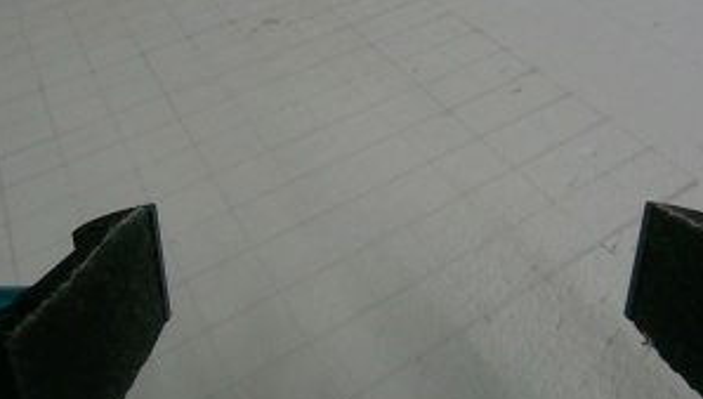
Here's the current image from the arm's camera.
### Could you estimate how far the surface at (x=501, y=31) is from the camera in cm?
roughly 24.5 cm

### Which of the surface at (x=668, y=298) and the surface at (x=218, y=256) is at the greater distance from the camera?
the surface at (x=218, y=256)

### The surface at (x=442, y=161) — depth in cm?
roughly 19.1 cm

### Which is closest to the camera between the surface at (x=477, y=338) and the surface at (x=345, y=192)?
the surface at (x=477, y=338)

